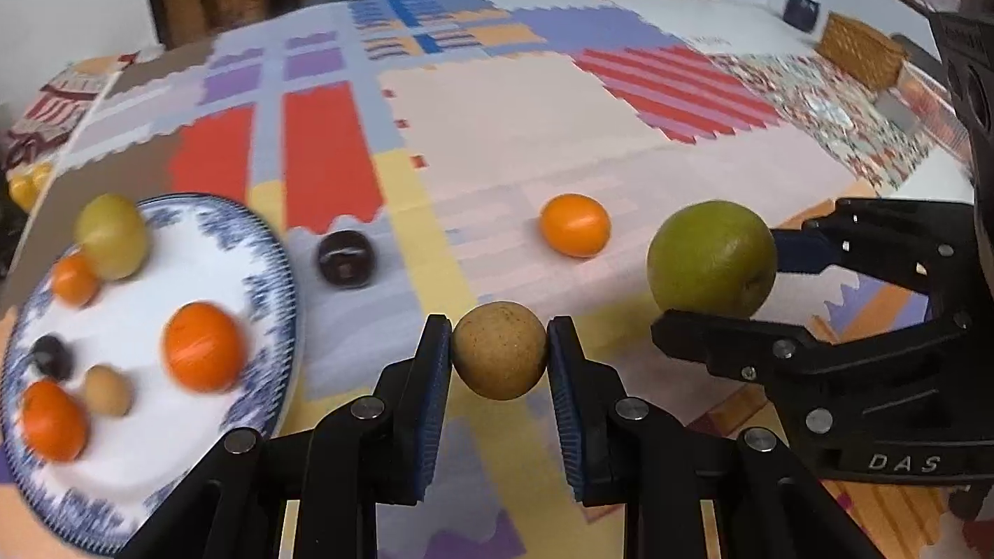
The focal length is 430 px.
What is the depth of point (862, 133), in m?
0.401
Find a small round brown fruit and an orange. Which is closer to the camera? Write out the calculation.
Small round brown fruit: pixel (497, 338), depth ≈ 11.0 cm
Orange: pixel (575, 225), depth ≈ 21.0 cm
Depths: 11.0 < 21.0
Closer to the camera: small round brown fruit
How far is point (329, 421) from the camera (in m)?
0.074
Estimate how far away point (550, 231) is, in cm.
21.6
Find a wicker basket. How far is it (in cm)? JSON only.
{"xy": [847, 39], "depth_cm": 56.1}
